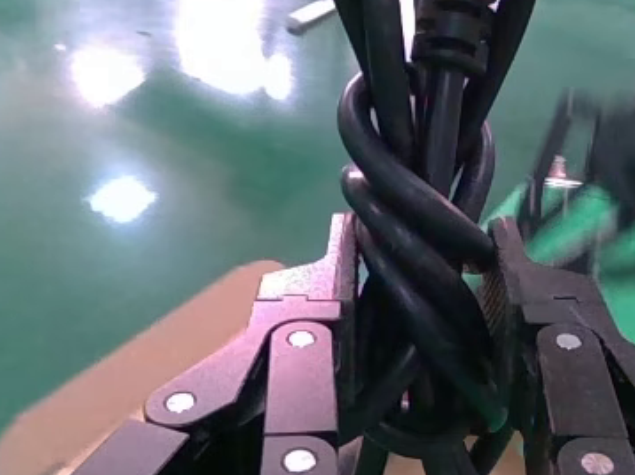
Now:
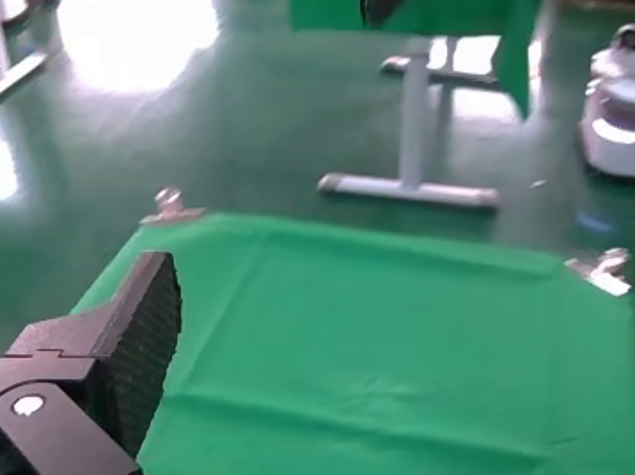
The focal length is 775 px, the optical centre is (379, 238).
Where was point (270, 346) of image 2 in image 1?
out of view
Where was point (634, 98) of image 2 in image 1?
out of view
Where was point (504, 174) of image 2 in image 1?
out of view
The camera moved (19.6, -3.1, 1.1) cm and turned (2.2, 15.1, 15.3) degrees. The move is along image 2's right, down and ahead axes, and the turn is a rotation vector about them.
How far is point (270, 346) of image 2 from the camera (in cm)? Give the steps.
Match in image 1: out of view, so can't triangulate
Depth: about 75.8 cm
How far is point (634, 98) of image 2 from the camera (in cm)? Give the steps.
Match in image 1: out of view, so can't triangulate
Depth: about 227.7 cm
